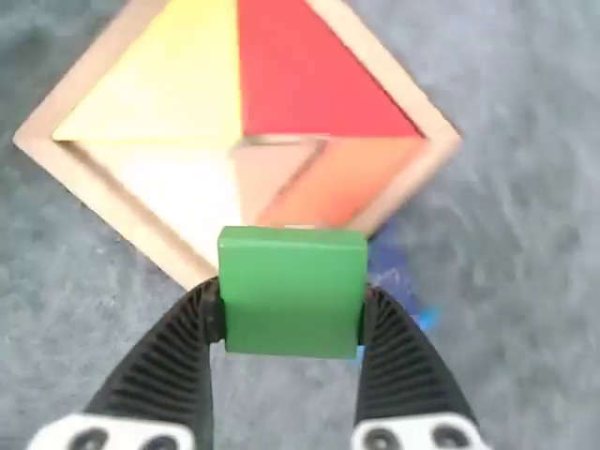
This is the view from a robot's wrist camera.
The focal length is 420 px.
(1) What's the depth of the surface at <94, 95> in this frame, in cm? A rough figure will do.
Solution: Close to 16 cm.
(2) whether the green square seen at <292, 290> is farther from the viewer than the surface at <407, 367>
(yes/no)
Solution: yes
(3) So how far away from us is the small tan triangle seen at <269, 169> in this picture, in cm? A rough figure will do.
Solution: 17 cm from the camera.
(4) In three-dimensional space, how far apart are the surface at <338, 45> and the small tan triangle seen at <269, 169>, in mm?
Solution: Looks like 53 mm.
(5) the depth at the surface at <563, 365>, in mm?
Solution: It's 209 mm away.
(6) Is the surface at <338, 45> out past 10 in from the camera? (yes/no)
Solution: no
